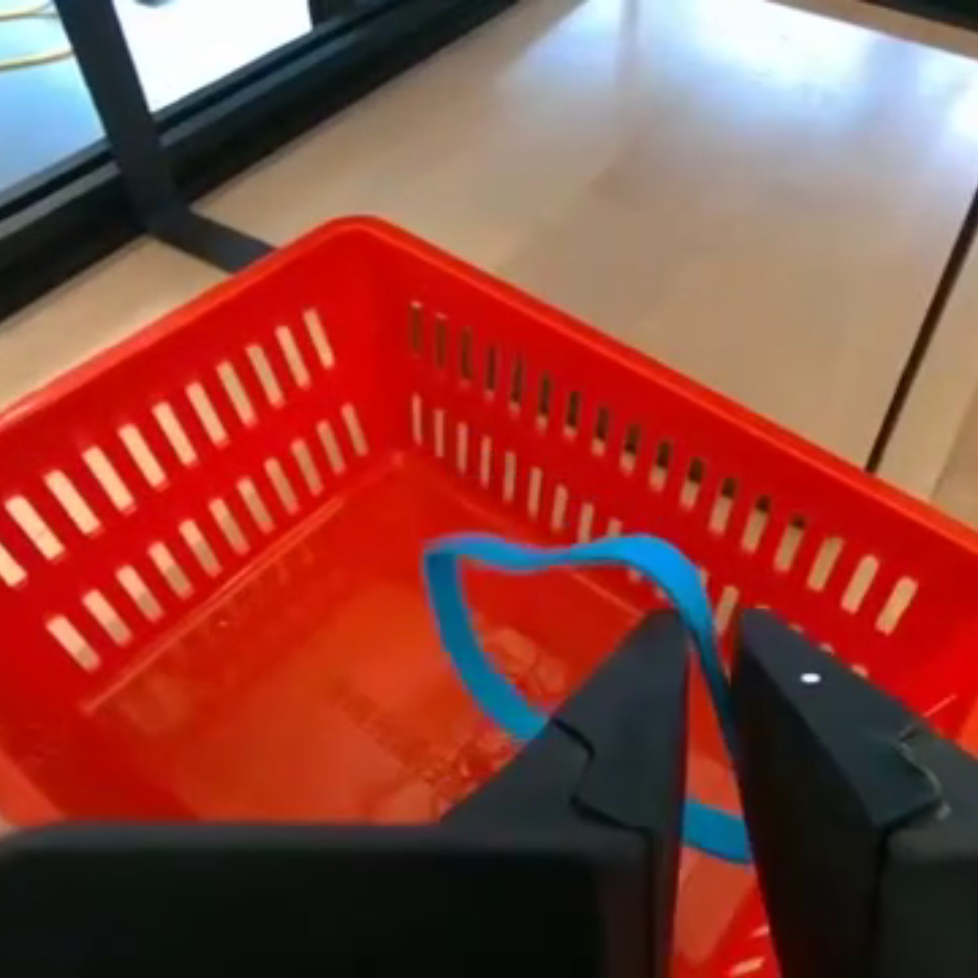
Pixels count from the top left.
Query: How far forward is the red basket near [115, 588], measured from the fingertips along where the gripper points? In cm, please.
Result: 5.2
Query: The gripper must shift which way to line up with the red basket near [115, 588], left or right?
Result: left
